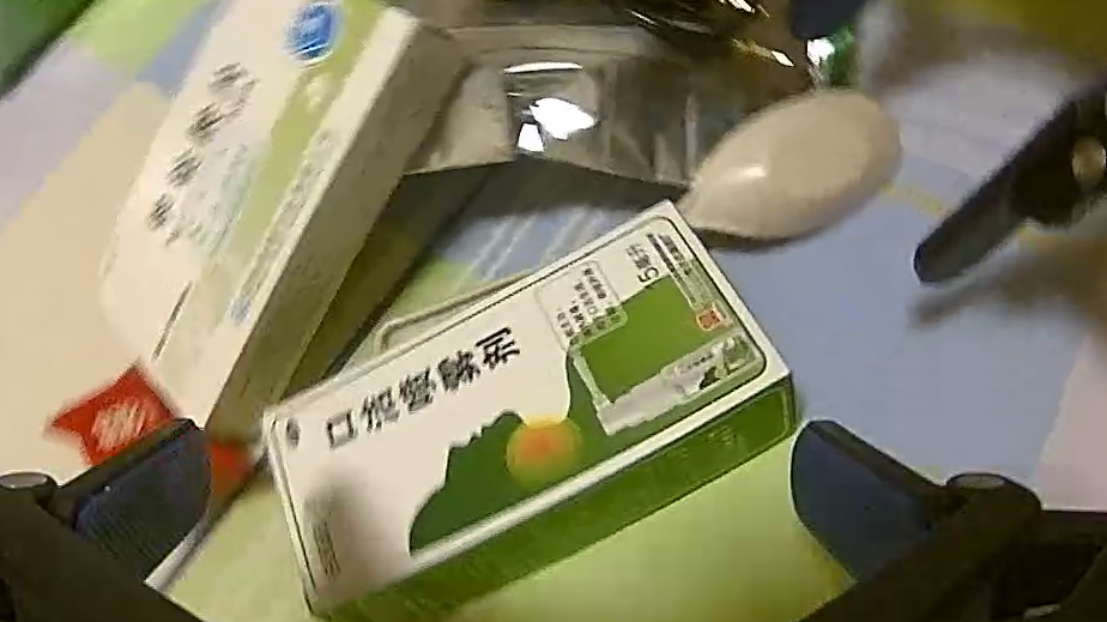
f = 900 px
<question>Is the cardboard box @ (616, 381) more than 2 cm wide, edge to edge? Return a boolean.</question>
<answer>True</answer>
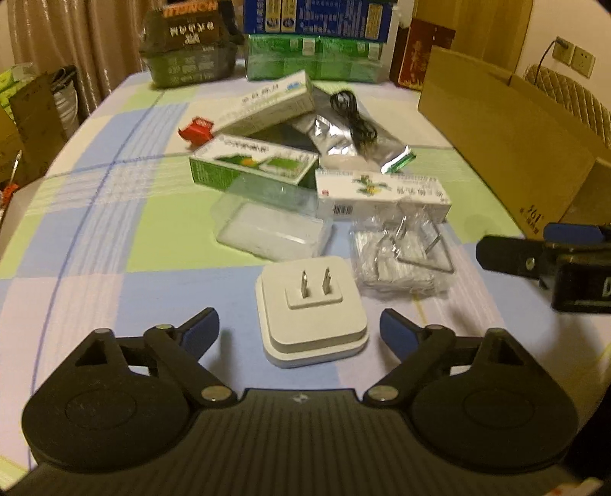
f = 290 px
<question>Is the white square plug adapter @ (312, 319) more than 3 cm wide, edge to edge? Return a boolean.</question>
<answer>True</answer>
